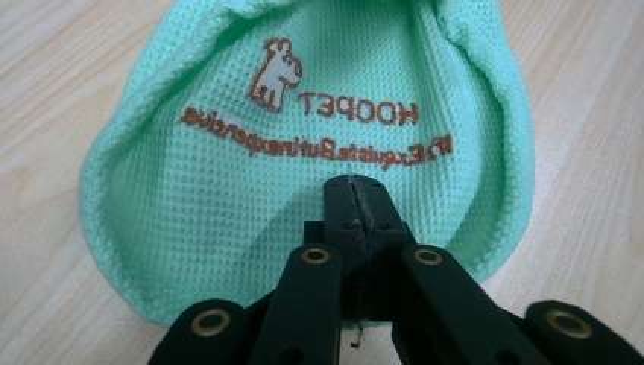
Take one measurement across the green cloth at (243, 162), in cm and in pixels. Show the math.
Actual size ~ 14.5 cm
Edge pixels: (85, 162), (532, 162)
Apparent size = 532 - 85 = 447 px
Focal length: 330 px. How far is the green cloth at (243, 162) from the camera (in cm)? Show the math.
Distance from the camera = focal length * actual size / apparent size = 330 * 14.5 / 447 = 10.7 cm
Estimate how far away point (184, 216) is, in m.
0.089
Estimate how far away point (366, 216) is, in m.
0.079
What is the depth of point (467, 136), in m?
0.116
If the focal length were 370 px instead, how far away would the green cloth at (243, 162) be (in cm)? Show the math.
Distance from the camera = focal length * actual size / apparent size = 370 * 14.5 / 447 = 12.0 cm
